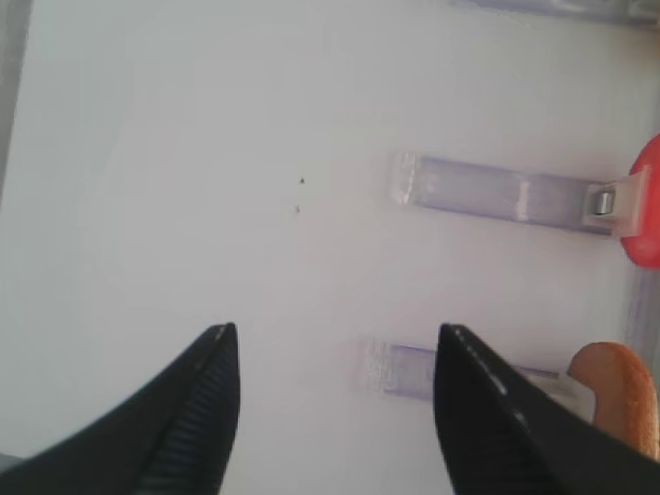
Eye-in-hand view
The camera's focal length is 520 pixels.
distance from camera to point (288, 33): 36.2 cm.
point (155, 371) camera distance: 37.5 cm.
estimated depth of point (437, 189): 35.7 cm.
